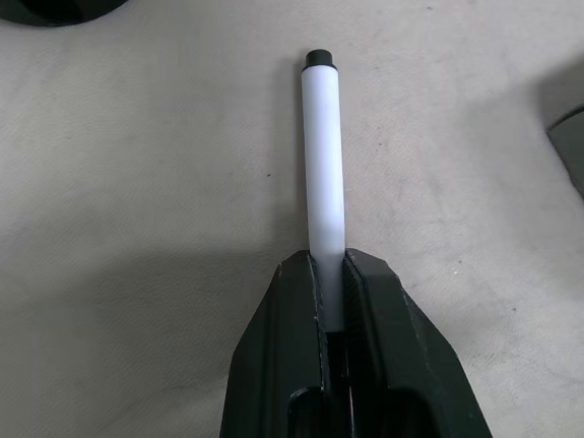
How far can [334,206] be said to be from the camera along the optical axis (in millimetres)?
97

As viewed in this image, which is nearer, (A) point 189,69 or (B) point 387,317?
(B) point 387,317

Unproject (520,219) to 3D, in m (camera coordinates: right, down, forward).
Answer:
(0.059, 0.000, 0.103)

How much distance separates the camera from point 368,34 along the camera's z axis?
4.42 inches

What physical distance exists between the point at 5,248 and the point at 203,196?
1.90 inches

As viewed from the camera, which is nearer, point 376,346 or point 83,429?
point 376,346

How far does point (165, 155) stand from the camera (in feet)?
0.331

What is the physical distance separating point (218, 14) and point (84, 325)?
0.087 meters

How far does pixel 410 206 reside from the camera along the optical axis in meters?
0.102

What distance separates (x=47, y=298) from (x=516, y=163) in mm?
122

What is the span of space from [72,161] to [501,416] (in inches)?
4.75

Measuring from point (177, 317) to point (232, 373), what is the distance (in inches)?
1.35

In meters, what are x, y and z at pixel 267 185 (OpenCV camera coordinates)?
(-0.006, -0.008, 0.101)

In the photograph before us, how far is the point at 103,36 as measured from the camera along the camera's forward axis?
4.21 inches

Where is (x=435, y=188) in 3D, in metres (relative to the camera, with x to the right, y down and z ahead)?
(0.037, -0.008, 0.103)

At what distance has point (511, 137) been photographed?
108 mm

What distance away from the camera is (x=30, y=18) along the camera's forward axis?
0.104 m

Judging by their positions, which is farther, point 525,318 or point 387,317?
point 525,318

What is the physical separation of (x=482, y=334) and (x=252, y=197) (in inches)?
2.58

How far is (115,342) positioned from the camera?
90mm

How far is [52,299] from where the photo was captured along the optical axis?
9.2 cm
